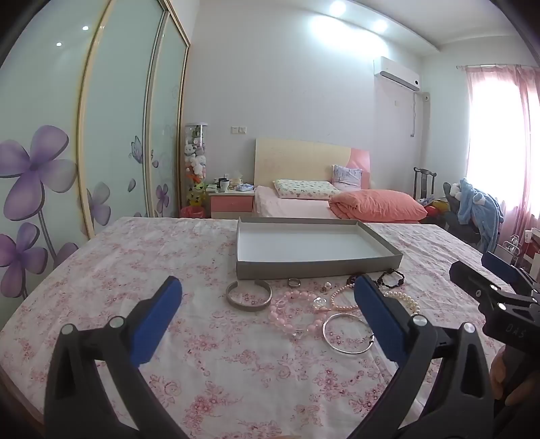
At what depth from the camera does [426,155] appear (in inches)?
95.55

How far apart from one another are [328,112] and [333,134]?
28.2 centimetres

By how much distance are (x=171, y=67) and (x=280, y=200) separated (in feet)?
5.730

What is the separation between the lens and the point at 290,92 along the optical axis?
2091 mm

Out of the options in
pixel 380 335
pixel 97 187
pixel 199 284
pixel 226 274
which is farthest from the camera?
pixel 97 187

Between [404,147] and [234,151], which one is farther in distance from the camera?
[404,147]

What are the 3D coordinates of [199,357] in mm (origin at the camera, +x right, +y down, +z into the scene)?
(-75, 146, 178)

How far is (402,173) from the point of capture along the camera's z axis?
2.636 metres

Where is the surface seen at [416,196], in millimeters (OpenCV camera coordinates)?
(2051, -336, 2351)

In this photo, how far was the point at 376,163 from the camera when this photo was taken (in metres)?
2.527

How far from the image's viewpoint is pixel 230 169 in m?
2.316

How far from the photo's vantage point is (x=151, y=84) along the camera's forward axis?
113.1 centimetres

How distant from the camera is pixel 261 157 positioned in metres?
2.254

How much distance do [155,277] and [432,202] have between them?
273.9 cm

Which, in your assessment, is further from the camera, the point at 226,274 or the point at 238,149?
the point at 238,149

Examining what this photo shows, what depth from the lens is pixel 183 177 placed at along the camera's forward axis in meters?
2.250

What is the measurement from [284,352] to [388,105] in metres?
3.196

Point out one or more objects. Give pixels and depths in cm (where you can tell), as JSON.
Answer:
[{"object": "wide silver cuff", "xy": [249, 294], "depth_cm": 29.0}, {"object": "pink bead bracelet", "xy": [296, 312]}]
